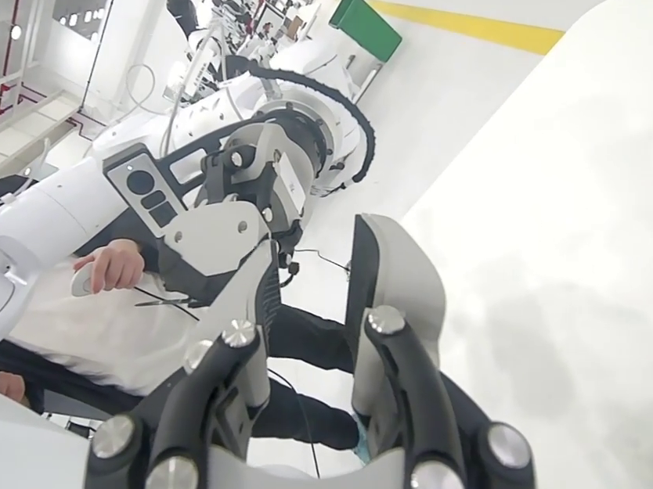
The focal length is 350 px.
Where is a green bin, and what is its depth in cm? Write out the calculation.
Location: (356, 19)
Edges: (339, 4), (397, 47)
Size in pixels = √((397 - 339)² + (47 - 4)²) = 72 px
True size ≈ 50.9 cm
Distance from the camera = focal length · true size / size in pixels = 350 · 50.9 / 72 = 247.4 cm
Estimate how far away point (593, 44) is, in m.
0.474
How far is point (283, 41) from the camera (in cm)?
261.1
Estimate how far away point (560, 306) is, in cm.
38.0
